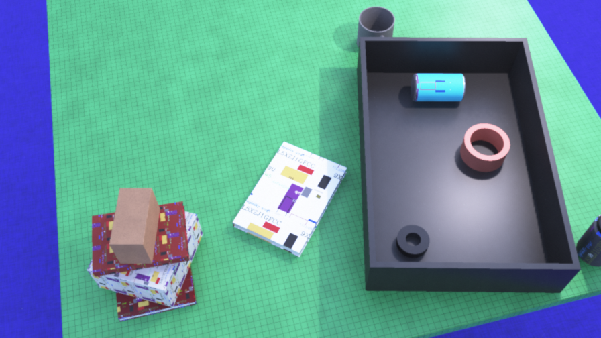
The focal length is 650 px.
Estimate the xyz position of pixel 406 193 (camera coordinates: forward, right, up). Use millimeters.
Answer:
(1459, 240, -55)

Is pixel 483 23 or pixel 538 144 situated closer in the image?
pixel 538 144

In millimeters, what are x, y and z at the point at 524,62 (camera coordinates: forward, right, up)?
(1533, 530, 254)

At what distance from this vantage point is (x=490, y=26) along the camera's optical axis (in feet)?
5.699

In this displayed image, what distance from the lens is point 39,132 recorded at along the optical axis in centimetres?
234.4

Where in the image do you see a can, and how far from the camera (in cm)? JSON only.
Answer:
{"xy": [438, 87], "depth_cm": 154.7}

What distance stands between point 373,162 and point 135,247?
593mm

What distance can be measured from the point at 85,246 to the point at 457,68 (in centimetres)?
98.5

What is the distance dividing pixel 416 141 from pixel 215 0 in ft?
2.320

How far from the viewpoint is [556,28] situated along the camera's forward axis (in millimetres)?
2589

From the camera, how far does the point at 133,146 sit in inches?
60.66

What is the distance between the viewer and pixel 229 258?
4.532 ft

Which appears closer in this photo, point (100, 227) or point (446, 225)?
point (100, 227)

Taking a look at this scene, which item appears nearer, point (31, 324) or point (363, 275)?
point (363, 275)

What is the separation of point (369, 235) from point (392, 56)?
1.737 ft

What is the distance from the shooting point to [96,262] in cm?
124.6

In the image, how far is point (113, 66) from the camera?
66.01 inches

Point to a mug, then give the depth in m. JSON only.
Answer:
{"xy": [375, 23], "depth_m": 1.710}

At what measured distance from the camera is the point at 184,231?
1.279m

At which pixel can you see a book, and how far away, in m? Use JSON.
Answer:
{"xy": [290, 198], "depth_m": 1.434}
